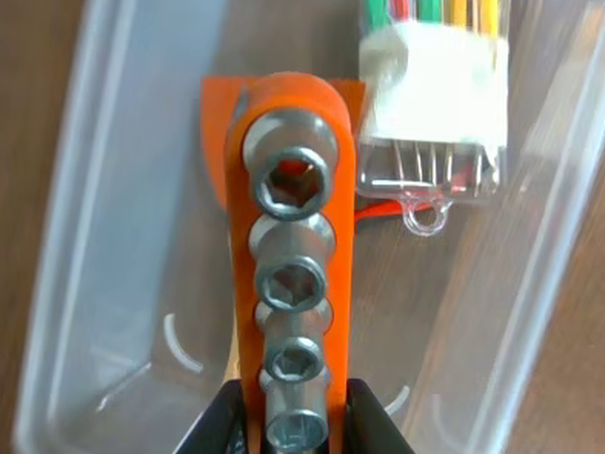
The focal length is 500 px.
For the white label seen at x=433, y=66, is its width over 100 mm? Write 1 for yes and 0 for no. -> 0
